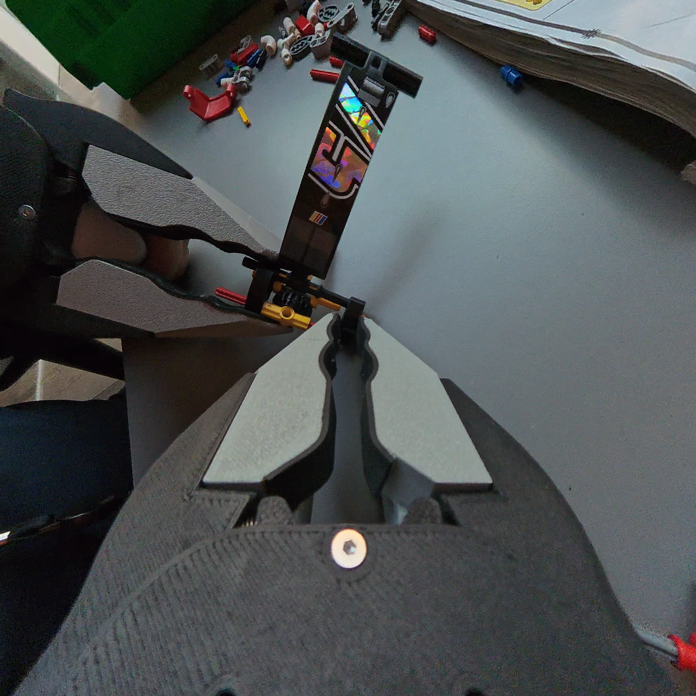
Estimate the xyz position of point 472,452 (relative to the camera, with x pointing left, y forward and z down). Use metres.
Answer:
(-0.030, 0.071, 0.025)

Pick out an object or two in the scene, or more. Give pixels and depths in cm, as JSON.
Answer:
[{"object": "long black panel", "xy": [339, 181], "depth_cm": 12.4}]

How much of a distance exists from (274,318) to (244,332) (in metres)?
0.018

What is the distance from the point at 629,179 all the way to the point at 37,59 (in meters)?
5.202

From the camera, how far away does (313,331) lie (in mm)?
119

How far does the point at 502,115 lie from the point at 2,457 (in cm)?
39.6

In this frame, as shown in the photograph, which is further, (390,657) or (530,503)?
(530,503)

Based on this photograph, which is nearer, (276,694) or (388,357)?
(276,694)

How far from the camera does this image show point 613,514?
10.1 centimetres

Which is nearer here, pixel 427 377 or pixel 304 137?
pixel 427 377

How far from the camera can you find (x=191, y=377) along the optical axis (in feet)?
0.653

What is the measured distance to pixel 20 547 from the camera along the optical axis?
7.07 inches

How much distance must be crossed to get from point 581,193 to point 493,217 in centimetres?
3.6

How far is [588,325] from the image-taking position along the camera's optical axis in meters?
0.117

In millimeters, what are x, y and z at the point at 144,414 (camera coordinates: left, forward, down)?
(146, 209, 48)

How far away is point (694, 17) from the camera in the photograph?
0.354 ft

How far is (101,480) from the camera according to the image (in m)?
0.228

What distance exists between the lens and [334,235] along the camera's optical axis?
13.3 centimetres
